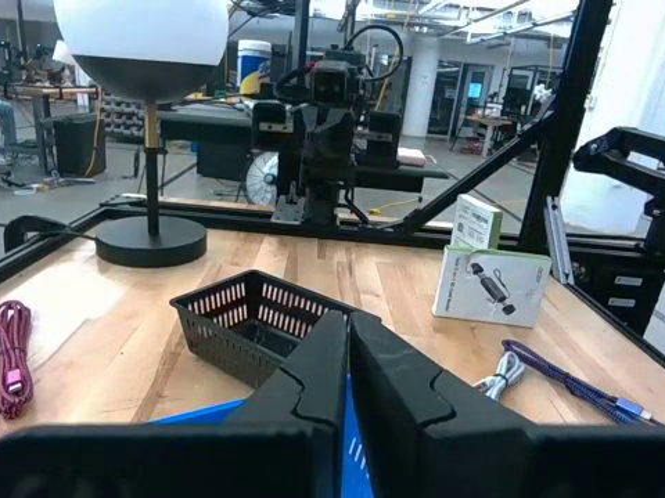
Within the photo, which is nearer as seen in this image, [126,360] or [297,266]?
[126,360]

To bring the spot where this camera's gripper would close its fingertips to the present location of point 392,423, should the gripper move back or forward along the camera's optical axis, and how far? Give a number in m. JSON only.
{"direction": "back", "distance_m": 0.040}

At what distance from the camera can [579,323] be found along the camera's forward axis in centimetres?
56.2

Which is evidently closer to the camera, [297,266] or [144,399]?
[144,399]

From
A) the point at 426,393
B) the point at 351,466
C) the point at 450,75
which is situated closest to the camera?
the point at 426,393

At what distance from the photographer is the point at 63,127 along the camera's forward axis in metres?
3.076

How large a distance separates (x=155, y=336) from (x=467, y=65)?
3.934 metres

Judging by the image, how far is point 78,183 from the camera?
114.16 inches

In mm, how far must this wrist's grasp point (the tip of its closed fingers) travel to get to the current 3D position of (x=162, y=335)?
374

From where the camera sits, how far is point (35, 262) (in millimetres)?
539

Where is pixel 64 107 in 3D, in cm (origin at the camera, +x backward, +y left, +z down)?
(-344.7, 214.0, -113.3)

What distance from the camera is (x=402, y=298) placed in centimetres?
56.1

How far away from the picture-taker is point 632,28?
10.089 ft

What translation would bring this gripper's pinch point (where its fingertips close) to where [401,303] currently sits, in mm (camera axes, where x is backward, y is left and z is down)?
(-437, -78, 46)

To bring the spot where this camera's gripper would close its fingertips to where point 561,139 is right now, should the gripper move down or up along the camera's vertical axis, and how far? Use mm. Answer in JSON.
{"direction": "up", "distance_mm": 188}

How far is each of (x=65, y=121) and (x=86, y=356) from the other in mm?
3310

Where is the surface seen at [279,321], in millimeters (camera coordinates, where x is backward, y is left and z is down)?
(-454, 55, 74)

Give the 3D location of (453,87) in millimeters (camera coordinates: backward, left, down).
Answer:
(-3778, -998, -1336)

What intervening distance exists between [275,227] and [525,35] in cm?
382.1

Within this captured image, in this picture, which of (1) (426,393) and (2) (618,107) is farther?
(2) (618,107)

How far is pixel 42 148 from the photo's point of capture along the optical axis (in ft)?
10.251

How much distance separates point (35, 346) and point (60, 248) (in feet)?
0.748

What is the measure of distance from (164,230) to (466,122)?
3625 mm

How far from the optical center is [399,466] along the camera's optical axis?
68mm

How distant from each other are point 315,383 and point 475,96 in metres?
4.196

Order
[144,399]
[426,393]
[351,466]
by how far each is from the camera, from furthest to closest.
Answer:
[144,399] → [351,466] → [426,393]

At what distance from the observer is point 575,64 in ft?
2.185
